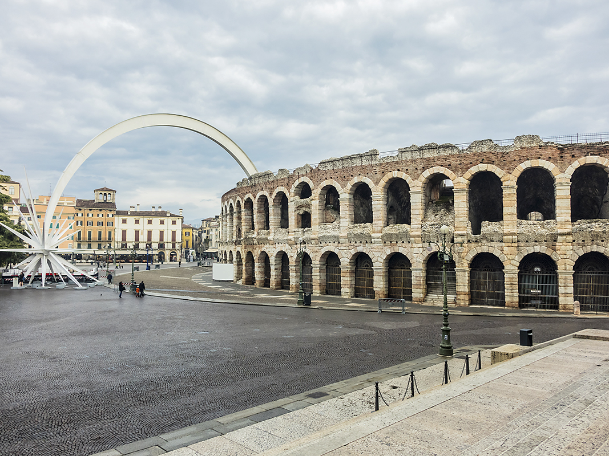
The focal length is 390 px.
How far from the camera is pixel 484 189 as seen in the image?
32.0 m

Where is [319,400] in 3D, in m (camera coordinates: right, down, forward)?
(0.38, 4.37, 9.96)

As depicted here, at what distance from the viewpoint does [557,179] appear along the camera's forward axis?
26279 mm

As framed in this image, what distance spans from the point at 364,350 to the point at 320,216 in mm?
21173

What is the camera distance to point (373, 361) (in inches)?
536

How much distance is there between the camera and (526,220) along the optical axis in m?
27.4

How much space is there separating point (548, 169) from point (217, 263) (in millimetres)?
37408

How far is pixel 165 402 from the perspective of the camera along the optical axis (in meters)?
10.0

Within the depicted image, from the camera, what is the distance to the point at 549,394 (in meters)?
9.19

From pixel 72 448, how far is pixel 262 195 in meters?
35.5

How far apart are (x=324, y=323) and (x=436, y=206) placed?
14.9m

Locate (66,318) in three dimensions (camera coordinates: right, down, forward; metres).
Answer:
(-13.55, 5.19, 22.77)

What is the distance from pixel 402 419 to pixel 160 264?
7744 cm

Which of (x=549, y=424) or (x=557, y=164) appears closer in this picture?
(x=549, y=424)

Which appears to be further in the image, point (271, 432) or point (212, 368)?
point (212, 368)

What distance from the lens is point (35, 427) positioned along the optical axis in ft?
28.1

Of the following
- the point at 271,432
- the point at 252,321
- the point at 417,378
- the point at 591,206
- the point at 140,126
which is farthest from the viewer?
the point at 140,126

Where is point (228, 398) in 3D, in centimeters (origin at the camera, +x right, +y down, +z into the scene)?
(-199, 444, 1031)

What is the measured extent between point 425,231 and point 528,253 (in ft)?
23.1

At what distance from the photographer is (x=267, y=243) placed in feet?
134

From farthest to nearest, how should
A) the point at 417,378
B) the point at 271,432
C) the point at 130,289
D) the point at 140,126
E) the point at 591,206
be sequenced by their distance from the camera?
the point at 140,126
the point at 130,289
the point at 591,206
the point at 417,378
the point at 271,432

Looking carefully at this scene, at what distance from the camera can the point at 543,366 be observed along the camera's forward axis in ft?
37.6

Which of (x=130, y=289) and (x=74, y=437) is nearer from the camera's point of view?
(x=74, y=437)
